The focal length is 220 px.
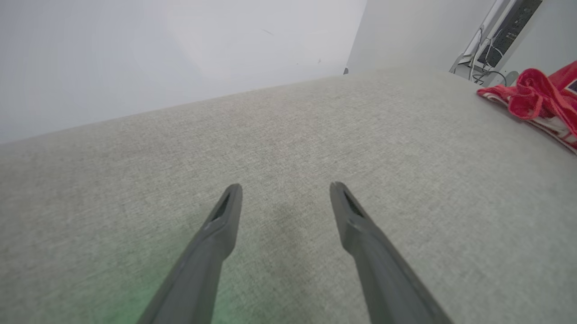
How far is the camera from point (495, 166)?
0.621 ft

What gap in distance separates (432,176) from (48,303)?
0.772 ft

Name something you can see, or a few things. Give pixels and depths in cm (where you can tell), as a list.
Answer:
- pale wall (135,53): 26.5 cm
- garment (536,96)

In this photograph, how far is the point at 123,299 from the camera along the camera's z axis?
0.094 meters

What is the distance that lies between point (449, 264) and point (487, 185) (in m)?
0.093

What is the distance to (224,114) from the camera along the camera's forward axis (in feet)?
0.673

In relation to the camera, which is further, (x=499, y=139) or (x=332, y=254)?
(x=499, y=139)

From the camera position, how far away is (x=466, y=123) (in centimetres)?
24.5

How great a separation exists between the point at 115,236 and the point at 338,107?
8.27 inches

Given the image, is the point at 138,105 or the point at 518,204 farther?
the point at 138,105

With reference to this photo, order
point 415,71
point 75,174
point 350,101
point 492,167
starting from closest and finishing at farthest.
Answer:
point 75,174 → point 492,167 → point 350,101 → point 415,71

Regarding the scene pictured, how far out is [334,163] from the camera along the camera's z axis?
0.167 meters

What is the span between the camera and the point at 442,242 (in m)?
0.127

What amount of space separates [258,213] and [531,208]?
0.205m

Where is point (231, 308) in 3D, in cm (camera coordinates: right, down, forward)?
(-2.5, 6.7, 9.6)

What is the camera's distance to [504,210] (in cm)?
15.2

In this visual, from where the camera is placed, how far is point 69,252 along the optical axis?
10.4 cm

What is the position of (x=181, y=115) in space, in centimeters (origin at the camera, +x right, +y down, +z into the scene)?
(-9.5, -3.6, 19.8)
